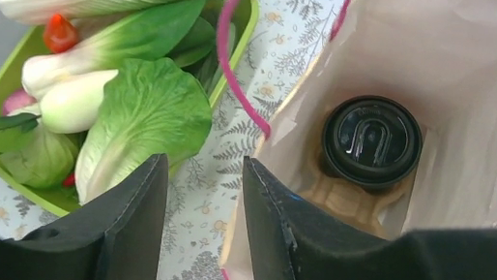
Input: Is the black lid @ x=371, y=135's width under 4 centimetres? Write 1 for yes and 0 for no.
Output: 0
Input: Which of the paper bag @ x=429, y=38 and the black lid @ x=371, y=135 is the camera farther from?
Output: black lid
